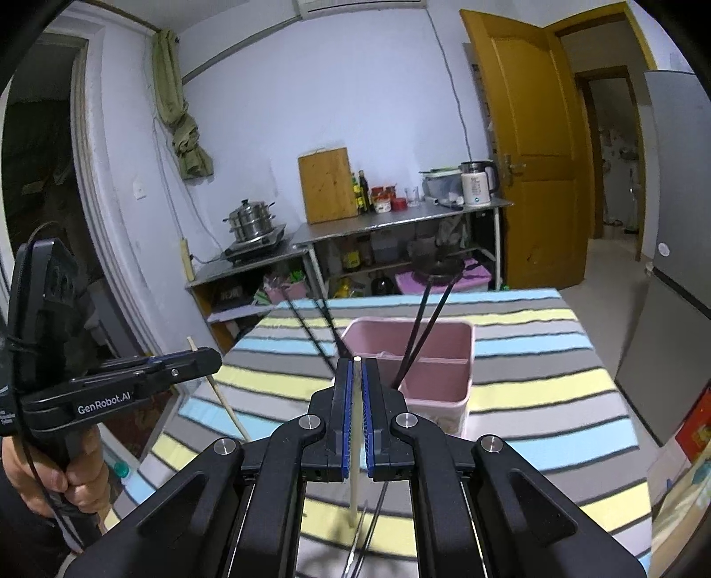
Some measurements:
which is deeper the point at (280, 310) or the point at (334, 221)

the point at (334, 221)

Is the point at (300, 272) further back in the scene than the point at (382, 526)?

yes

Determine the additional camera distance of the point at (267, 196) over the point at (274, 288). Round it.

around 21 centimeters

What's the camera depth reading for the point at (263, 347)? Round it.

around 57 centimeters

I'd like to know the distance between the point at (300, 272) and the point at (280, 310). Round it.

around 68 centimeters

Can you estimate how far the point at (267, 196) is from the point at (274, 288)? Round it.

around 65 centimeters

